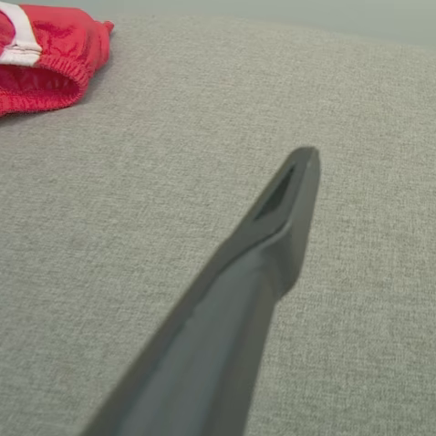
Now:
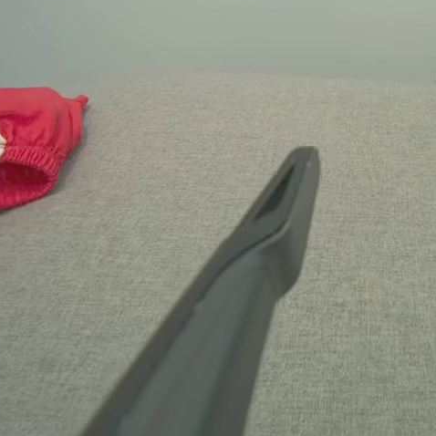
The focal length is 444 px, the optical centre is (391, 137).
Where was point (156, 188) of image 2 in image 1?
[179, 108]
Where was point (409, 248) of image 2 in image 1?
[411, 182]
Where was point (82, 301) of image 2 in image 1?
[109, 195]
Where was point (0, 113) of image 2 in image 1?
[37, 23]
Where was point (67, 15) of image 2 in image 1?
out of view
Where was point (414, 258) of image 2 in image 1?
[415, 191]
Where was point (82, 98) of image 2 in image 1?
[109, 24]
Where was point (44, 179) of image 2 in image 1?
[74, 89]
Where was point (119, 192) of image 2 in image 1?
[144, 109]
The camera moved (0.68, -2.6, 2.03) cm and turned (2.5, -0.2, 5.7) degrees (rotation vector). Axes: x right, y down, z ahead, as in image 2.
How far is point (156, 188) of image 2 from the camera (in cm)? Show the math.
In image 1: (179, 108)
Lens distortion: small
With the camera's turn undone = (179, 108) rotated by (-2.5, 0.2, -5.7) degrees = (180, 148)
Parallax in y = 148 - 188 = -40 px
Pixels from centre = 148 - 137 = 11 px
Depth = (focal length * move down - pixels from centre * move ahead) / parallax = (444 * (-2.6) - 11 * 2.03) / (-40) = (-1154.4 - 22.33) / (-40) = -1176.73 / (-40) = 29.4 cm
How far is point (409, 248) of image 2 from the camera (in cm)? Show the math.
In image 1: (411, 182)
Lens distortion: small
With the camera's turn undone = (411, 182) rotated by (-2.5, 0.2, -5.7) degrees = (418, 199)
Parallax in y = 199 - 248 = -49 px
Pixels from centre = 199 - 137 = 62 px
Depth = (focal length * move down - pixels from centre * move ahead) / parallax = (444 * (-2.6) - 62 * 2.03) / (-49) = (-1154.4 - 125.86) / (-49) = -1280.26 / (-49) = 26.1 cm
